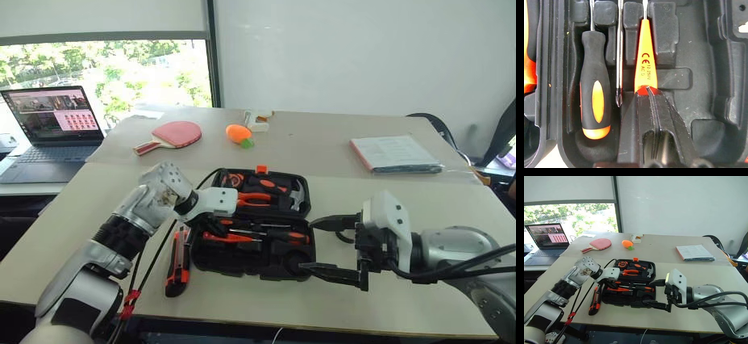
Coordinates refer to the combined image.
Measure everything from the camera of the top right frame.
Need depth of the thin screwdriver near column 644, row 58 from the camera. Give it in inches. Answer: Its depth is about 4.1 in.
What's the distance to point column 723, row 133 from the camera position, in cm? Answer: Point column 723, row 133 sits about 10.8 cm away.
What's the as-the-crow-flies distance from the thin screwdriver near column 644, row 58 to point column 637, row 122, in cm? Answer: My estimate is 5.5 cm.
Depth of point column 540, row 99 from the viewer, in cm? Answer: 9.8 cm.
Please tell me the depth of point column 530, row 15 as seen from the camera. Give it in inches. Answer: Approximately 4.0 in.
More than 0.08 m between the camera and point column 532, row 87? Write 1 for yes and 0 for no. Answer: 1
